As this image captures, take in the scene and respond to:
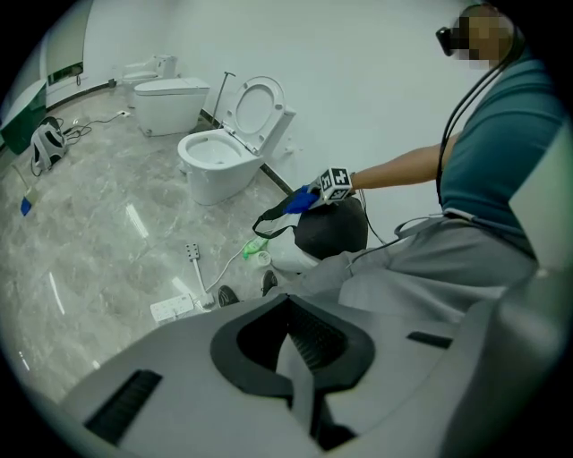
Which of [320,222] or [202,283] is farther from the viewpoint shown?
[202,283]

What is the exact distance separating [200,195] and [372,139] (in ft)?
4.092

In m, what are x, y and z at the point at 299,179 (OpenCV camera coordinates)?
(0.149, -0.487, 1.230)

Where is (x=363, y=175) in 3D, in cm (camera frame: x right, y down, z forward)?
(22.8, -15.6, 33.6)

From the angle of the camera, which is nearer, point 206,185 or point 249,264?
point 206,185

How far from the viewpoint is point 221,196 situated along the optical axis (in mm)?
893

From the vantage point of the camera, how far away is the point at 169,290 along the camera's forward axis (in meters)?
0.560

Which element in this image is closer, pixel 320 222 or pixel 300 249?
pixel 320 222

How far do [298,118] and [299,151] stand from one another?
0.916 feet

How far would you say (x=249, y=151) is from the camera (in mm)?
778

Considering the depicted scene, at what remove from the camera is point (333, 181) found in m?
0.335

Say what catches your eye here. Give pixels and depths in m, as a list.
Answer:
- cloth [300, 199]: 0.488 m
- backpack [331, 228]: 0.464 m
- green bottle [255, 246]: 0.905 m

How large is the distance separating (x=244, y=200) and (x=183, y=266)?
26.45 inches

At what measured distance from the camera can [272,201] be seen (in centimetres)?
124.3

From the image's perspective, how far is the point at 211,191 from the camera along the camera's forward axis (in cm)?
77.3

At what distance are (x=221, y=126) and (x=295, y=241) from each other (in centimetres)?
134.7

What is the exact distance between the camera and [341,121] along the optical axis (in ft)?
2.579

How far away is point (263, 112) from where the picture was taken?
0.608 metres
